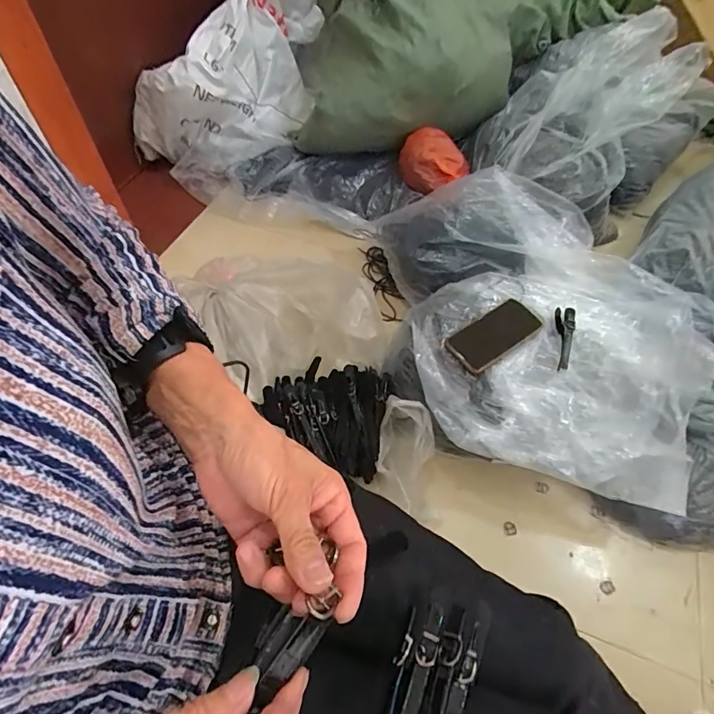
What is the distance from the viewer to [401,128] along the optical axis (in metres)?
1.051

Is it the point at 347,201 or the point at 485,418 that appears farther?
the point at 347,201

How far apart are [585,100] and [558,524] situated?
3.446 feet

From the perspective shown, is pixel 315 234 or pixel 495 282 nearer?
pixel 495 282

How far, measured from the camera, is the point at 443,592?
34.4 centimetres

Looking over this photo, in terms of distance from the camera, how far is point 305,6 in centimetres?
106.3

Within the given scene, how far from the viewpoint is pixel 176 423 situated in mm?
280

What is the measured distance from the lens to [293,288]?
2.792 ft

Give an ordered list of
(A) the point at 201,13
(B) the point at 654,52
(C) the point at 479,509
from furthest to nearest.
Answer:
(B) the point at 654,52 > (A) the point at 201,13 > (C) the point at 479,509

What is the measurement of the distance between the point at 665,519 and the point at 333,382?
1.914 ft

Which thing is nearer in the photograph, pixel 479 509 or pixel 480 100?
pixel 479 509

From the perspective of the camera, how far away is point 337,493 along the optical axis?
27.6 centimetres

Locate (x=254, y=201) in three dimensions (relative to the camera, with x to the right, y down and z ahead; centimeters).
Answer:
(-25.7, -39.1, 112.0)

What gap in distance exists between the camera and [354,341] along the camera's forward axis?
2.690ft

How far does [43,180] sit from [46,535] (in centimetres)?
17.3

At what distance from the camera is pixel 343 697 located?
0.993 feet

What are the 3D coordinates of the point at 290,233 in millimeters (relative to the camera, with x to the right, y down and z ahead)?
(-165, -305, 1099)

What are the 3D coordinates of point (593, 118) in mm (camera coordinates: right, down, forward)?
(580, -586, 1094)

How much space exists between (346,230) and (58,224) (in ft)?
2.881

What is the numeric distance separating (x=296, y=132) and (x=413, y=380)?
0.812 metres

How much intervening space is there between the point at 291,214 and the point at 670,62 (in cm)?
95.0

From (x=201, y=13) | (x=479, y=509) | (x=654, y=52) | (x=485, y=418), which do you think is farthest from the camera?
(x=654, y=52)

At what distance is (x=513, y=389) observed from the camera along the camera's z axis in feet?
2.239
